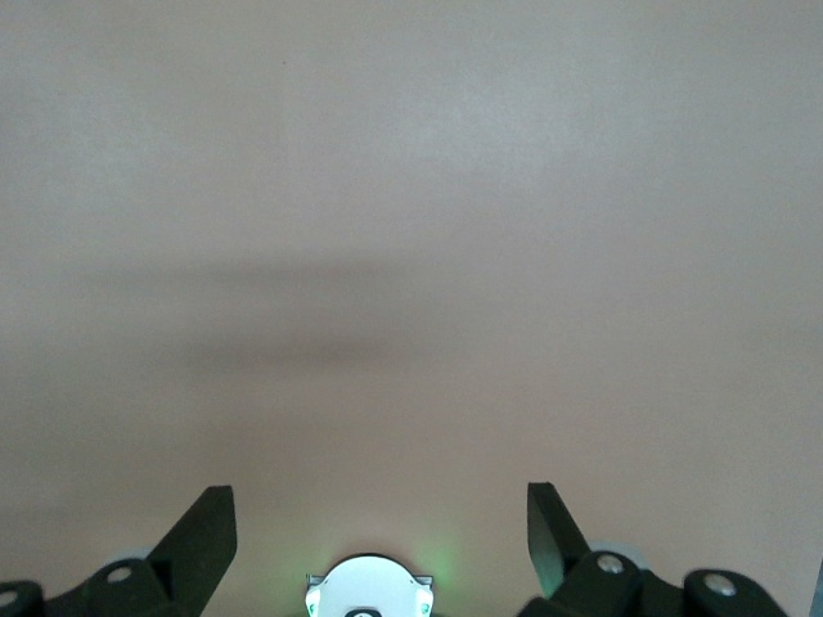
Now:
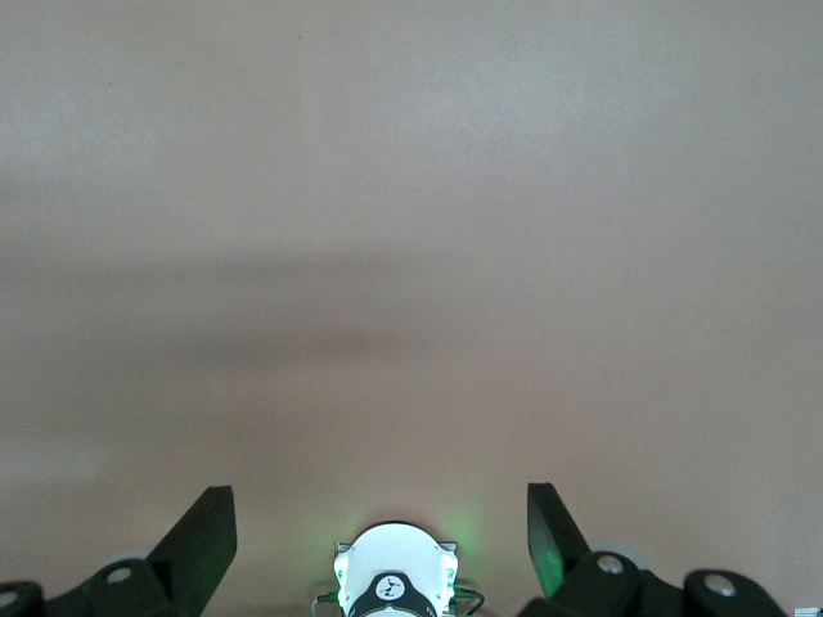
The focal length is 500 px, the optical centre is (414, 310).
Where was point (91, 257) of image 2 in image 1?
[63, 276]
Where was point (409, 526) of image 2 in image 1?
[384, 559]
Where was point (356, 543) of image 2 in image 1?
[329, 575]
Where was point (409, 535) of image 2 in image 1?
[384, 568]
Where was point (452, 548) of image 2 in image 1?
[427, 582]
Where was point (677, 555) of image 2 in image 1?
hidden
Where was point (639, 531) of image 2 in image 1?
hidden
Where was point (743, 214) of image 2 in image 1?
[724, 251]
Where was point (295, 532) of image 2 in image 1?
[266, 563]
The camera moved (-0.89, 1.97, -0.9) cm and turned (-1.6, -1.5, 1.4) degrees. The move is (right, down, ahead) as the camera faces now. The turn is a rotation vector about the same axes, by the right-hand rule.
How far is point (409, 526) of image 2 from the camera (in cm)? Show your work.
Same point in image 1: (384, 559)
Lens distortion: small
Without the rotation = (384, 559) rotated by (1.6, 1.5, -1.4) degrees = (403, 542)
Parallax in y = 542 - 526 = 16 px
Pixels from centre = 542 - 310 = 232 px
Depth = (focal length * move down - pixels from centre * move ahead) / parallax = (500 * 1.97 - 232 * (-0.9)) / 16 = (985 - (-208.8)) / 16 = 1193.8 / 16 = 74.6 cm
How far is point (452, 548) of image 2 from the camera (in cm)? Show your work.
Same point in image 1: (427, 582)
Lens distortion: small
Without the rotation = (427, 582) rotated by (1.6, 1.5, -1.4) degrees = (446, 564)
Parallax in y = 564 - 548 = 16 px
Pixels from centre = 564 - 310 = 254 px
Depth = (focal length * move down - pixels from centre * move ahead) / parallax = (500 * 1.97 - 254 * (-0.9)) / 16 = (985 - (-228.6)) / 16 = 1213.6 / 16 = 75.8 cm
